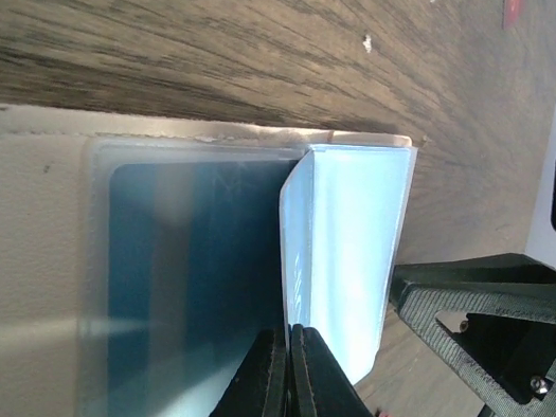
[request] what is distance of point (x=515, y=249) to the camera
[reply] The camera sees point (x=515, y=249) at a depth of 50.1 centimetres.
[request] Give me the depth of point (x=142, y=320).
[reply] The distance from the camera to point (x=142, y=320) is 8.9 centimetres.
[request] Point (x=333, y=90) closer than 9 centimetres to the lens?
[reply] No.
[request] Can you tell how far point (x=161, y=314) is from the camera?
[reply] The z-distance from the camera to point (x=161, y=314) is 9.3 centimetres.
